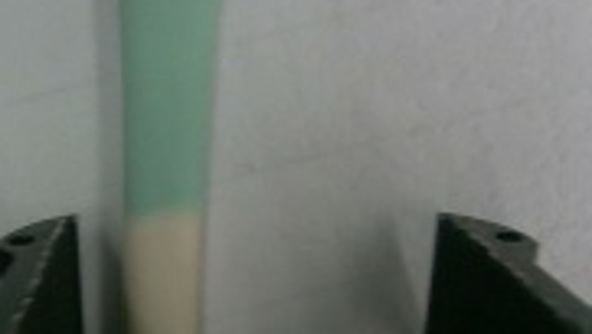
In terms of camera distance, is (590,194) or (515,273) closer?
(515,273)

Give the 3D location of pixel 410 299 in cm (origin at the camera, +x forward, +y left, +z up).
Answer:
(10.7, -1.7, -2.0)

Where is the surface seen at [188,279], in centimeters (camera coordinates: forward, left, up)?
(10.4, 1.6, -1.7)

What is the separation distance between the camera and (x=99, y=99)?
0.104m

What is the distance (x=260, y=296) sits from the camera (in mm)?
104

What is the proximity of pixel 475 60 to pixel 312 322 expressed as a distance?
4.5 centimetres

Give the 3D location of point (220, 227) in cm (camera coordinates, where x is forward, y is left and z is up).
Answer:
(10.4, 1.1, -0.9)

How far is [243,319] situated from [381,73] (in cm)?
4.1

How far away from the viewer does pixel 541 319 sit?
0.233ft

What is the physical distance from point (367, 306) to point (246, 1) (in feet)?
0.158

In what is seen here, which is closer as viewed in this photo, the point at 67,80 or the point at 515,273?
the point at 515,273

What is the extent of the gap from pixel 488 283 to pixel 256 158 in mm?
40

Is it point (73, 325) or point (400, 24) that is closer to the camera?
point (73, 325)

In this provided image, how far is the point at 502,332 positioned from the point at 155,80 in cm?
6.0

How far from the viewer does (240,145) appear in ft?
0.347

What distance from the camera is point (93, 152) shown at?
10.4cm

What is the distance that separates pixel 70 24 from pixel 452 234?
0.062 metres

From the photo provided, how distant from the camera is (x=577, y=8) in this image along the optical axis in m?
0.115

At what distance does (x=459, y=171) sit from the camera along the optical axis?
0.361 feet

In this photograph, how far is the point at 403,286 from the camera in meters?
0.107

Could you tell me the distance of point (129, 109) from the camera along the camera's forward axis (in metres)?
0.106
